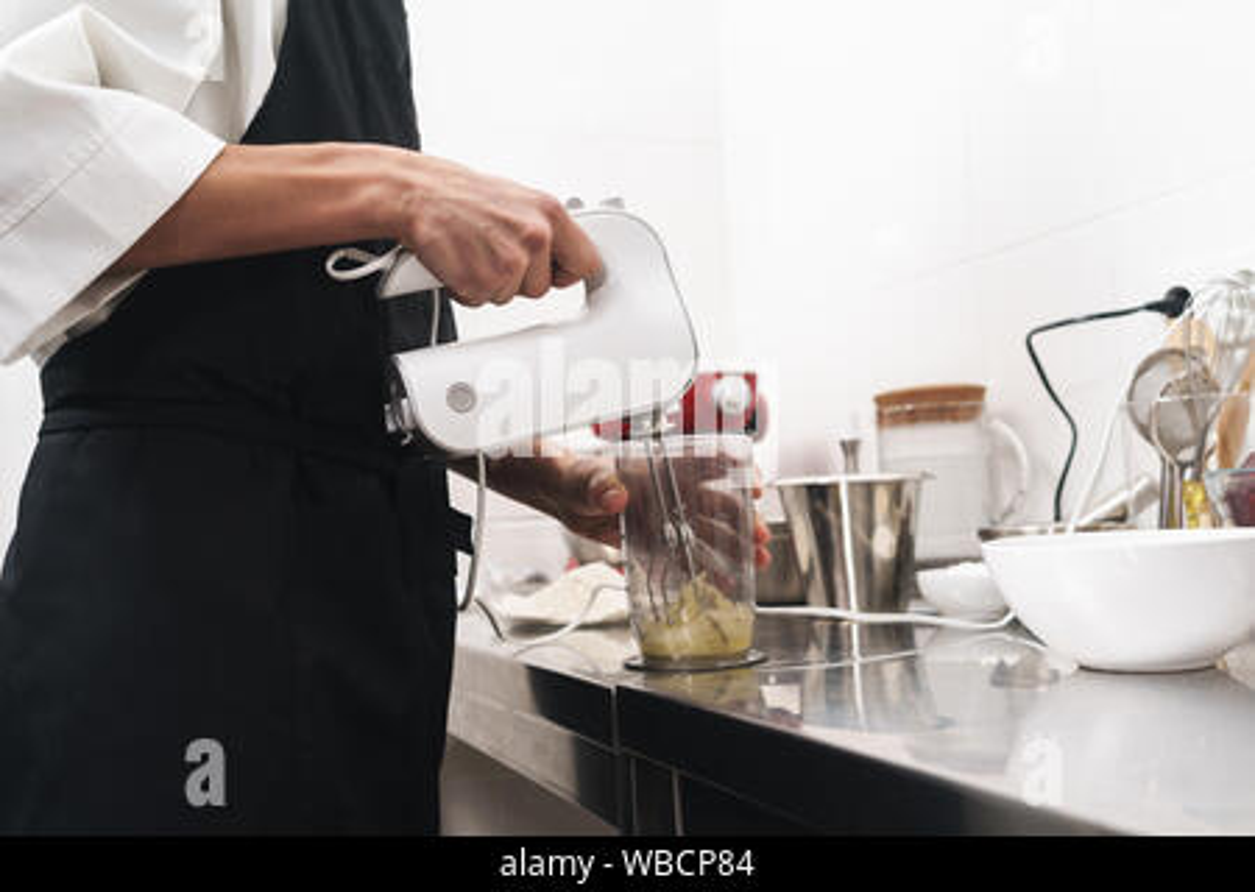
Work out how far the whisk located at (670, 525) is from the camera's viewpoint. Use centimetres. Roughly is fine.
It's roughly 113 cm from the lens.

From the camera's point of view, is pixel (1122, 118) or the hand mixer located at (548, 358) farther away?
pixel (1122, 118)

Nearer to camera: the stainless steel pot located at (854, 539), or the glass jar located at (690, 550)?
Looks like the glass jar.

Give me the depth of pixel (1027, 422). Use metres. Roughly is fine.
The camera is 1.52 m from pixel (1027, 422).

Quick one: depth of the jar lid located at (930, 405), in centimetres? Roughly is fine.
I'd estimate 153 cm.

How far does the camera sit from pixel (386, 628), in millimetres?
Maybe 1087 mm.

